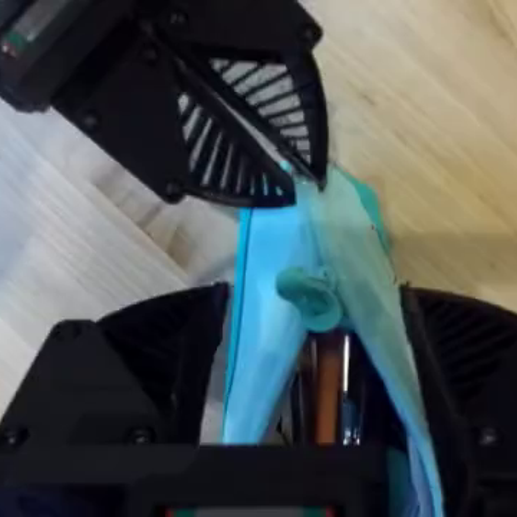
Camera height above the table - 30 cm
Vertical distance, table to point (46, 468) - 22 cm
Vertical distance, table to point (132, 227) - 0 cm
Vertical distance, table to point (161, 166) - 12 cm
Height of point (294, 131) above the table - 9 cm
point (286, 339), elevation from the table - 9 cm
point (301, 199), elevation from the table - 9 cm
